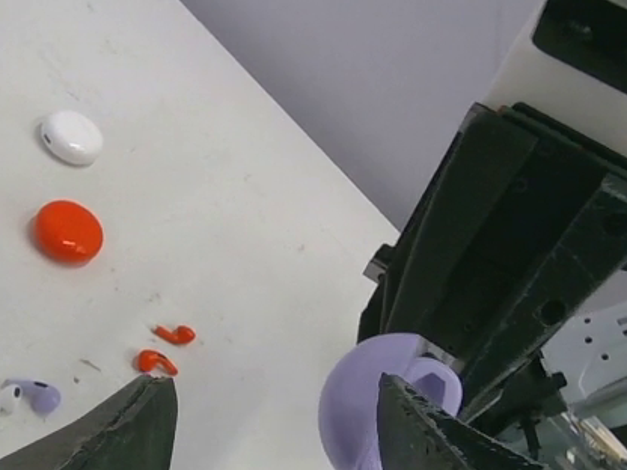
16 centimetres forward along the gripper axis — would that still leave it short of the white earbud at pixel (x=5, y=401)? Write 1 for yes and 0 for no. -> 0
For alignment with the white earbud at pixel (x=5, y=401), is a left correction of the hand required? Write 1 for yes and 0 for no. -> 1
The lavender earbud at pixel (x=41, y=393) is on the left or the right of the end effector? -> Left, as far as I can tell.
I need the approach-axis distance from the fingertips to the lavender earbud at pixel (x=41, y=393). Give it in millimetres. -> 106 millimetres along the approach axis.
